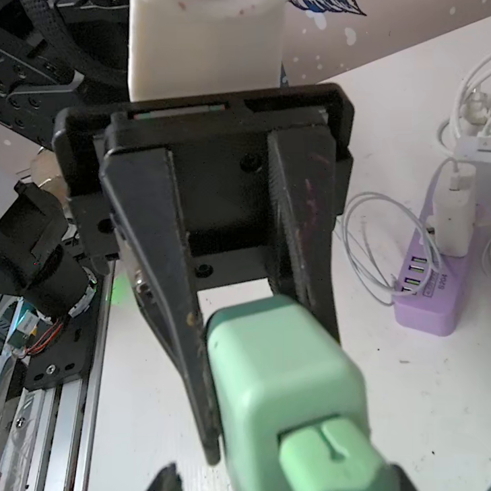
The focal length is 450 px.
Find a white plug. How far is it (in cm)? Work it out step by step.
Location: (454, 187)
Opposite edges: (448, 255), (458, 163)
Span in pixels = sqrt((458 - 448)**2 + (255 - 163)**2) = 93 px
Real span ~ 7.2 cm
Depth = focal length * real span / span in pixels = 450 * 7.2 / 93 = 34.8 cm
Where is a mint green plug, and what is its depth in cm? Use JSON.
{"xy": [289, 380], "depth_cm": 8.1}
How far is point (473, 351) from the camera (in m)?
0.36
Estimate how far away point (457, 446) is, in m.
0.32
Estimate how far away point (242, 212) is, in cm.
16.7
